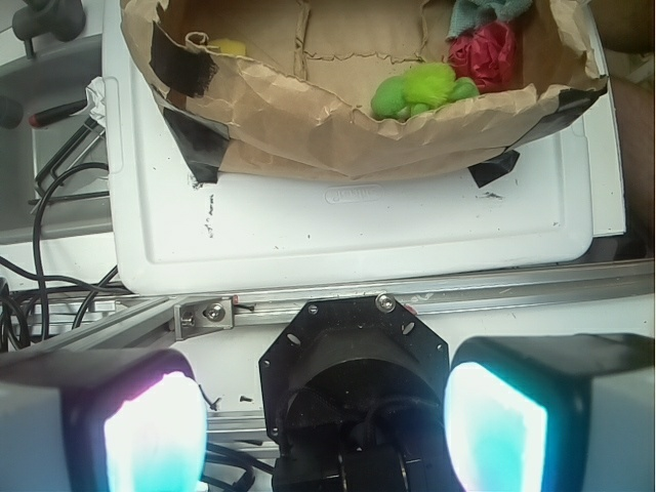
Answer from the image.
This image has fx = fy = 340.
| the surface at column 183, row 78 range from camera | 16.1 centimetres |
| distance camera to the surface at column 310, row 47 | 28.9 centimetres |
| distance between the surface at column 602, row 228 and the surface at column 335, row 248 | 24.5 centimetres |
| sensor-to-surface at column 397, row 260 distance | 28.9 centimetres |
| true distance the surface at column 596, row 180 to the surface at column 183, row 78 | 34.8 centimetres |
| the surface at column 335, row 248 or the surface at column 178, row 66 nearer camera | the surface at column 178, row 66 |
